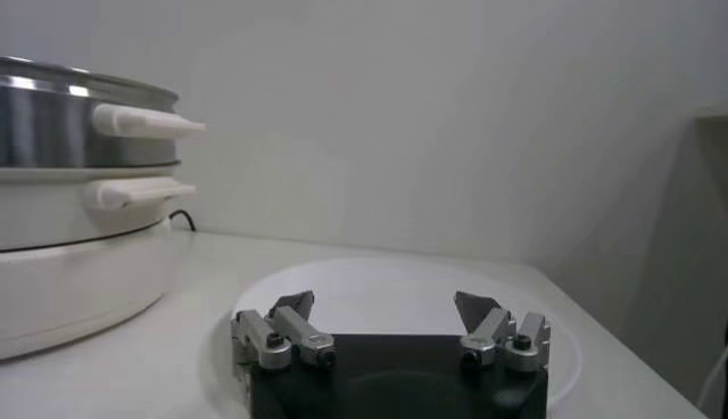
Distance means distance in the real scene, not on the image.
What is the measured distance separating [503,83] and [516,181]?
167mm

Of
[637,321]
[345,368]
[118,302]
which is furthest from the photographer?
[637,321]

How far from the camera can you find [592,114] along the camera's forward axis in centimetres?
61.7

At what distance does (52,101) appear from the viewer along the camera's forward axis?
0.26m

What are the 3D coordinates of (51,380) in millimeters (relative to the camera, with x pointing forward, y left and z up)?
(270, 231, -123)

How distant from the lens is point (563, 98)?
0.62m

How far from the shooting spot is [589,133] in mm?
623

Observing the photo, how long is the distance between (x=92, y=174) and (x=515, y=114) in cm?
59.0

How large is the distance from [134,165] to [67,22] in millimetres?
583

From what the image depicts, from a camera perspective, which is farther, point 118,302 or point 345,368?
point 118,302

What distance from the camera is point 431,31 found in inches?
24.23

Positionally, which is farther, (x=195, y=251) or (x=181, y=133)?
(x=195, y=251)

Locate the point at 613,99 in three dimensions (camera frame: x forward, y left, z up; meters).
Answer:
(0.610, -0.406, 0.184)

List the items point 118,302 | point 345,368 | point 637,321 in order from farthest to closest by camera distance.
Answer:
point 637,321
point 118,302
point 345,368

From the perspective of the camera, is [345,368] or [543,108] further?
[543,108]

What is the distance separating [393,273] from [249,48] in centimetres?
46.7

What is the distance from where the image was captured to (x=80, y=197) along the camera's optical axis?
0.922ft

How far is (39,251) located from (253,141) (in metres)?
0.43

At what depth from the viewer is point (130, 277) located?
33.5cm

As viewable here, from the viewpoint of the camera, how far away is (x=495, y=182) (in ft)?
2.13

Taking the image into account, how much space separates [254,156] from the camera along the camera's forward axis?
0.68 m

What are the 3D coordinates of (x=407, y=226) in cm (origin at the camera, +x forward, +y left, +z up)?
(67.4, -7.1, -2.7)

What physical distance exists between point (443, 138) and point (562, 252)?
0.29 meters
